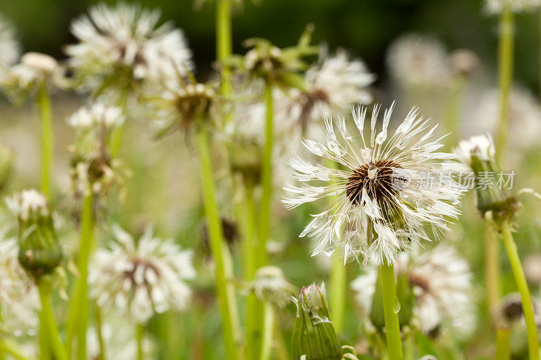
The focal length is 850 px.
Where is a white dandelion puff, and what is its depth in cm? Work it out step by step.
Pixel: (374, 188)
Endpoints: (284, 202), (452, 180)
Apparent span = sqrt((452 - 284)^2 + (202 - 180)^2) = 169 px
Physical span ≈ 3.9 cm
Distance from the camera = focal length * physical span / apparent span = 850 * 3.9 / 169 = 19.6 cm
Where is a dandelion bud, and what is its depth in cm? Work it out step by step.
Pixel: (35, 232)
Endpoints: (26, 190), (44, 273)
Apparent span = sqrt((44 - 26)^2 + (273 - 190)^2) = 85 px
Physical span ≈ 2.4 cm
Distance from the camera = focal length * physical span / apparent span = 850 * 2.4 / 85 = 24.0 cm
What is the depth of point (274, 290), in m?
0.244
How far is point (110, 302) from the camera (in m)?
0.269
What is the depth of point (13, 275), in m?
0.250
